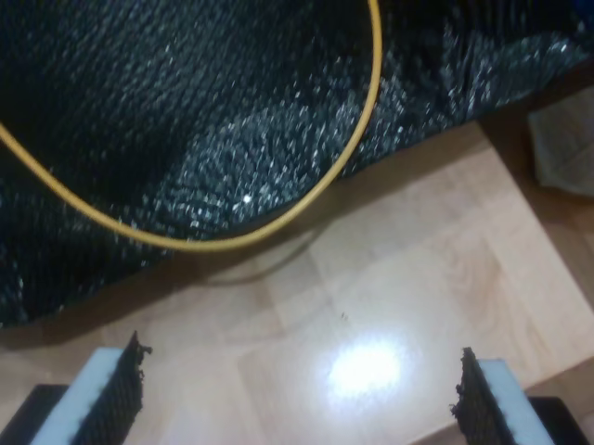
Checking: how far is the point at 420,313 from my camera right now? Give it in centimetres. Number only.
40.5
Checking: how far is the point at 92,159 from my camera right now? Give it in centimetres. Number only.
39.7
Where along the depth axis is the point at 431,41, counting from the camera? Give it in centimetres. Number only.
40.8
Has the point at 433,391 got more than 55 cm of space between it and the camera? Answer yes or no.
No.
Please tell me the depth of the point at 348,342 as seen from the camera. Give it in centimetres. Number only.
40.1
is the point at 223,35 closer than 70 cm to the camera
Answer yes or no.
Yes.
